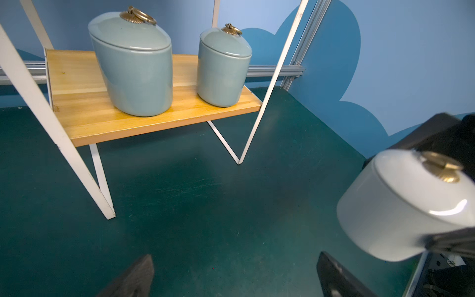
**Question:** Along the line the hand is pointing, how far ahead of the fingertips does the freed white canister @ (x=408, y=199) lie? A rough figure will do.
**Answer:** Approx. 31 millimeters.

**Question:** I want to point straight at the grey-blue tea canister @ (x=131, y=43). In my camera view, up or down?
**Answer:** Up.

**Question:** Is the freed white canister @ (x=408, y=199) right of the gripper or left of it?
**Answer:** Right.

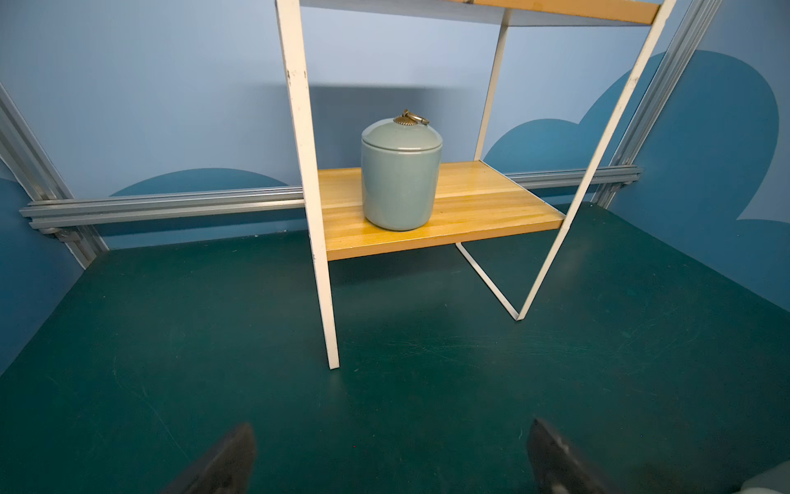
**Question:** Along the line the hand is pointing, how far ahead of the fingertips does the grey-blue tea canister @ (x=401, y=145) lie? A rough figure will do.
**Answer:** Approx. 176 millimeters.

**Question:** I want to point straight at the grey-blue tea canister @ (x=401, y=145). In my camera view, up or down?
**Answer:** Up.

